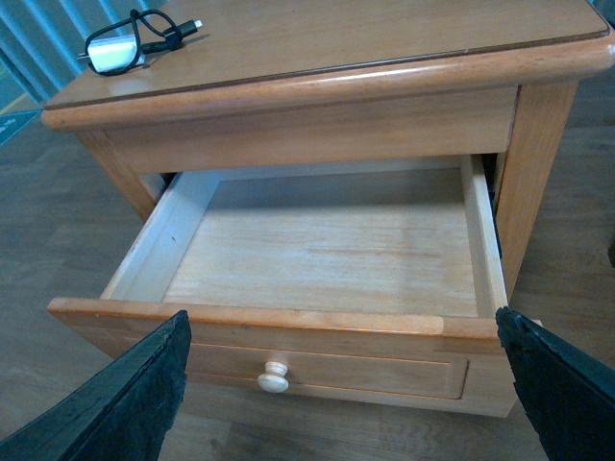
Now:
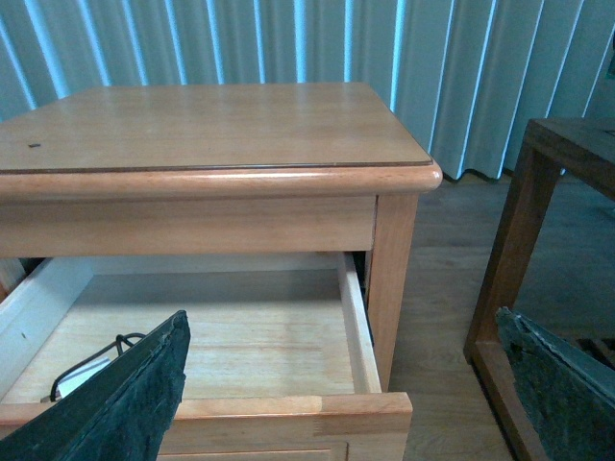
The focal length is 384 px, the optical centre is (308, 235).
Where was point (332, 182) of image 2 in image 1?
[461, 75]
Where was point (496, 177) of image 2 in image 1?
out of view
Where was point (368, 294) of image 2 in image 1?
[498, 199]
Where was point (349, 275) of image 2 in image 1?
[476, 178]
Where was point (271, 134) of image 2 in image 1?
[386, 17]
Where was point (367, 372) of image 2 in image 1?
[493, 288]
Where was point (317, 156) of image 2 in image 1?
[443, 41]
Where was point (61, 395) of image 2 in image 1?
[208, 289]
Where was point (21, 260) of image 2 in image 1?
[160, 174]
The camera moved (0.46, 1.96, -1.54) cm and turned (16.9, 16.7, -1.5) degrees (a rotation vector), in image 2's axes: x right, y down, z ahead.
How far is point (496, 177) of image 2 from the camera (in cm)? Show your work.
In image 1: out of view, so can't triangulate
Depth ≈ 138.6 cm
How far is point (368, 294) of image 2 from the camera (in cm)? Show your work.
In image 1: (498, 199)
Lens distortion: small
Corrected for the turn = (498, 199) rotated by (-16.9, -16.7, 1.5) degrees = (374, 316)
Shift in y = 316 - 294 = 22 px
Pixels from centre = 316 - 235 = 81 px
Depth = (focal length * move down - pixels from centre * move ahead) / shift = (384 * 1.96 - 81 * (-1.54)) / 22 = (752.64 - (-124.74)) / 22 = 877.38 / 22 = 39.9 cm
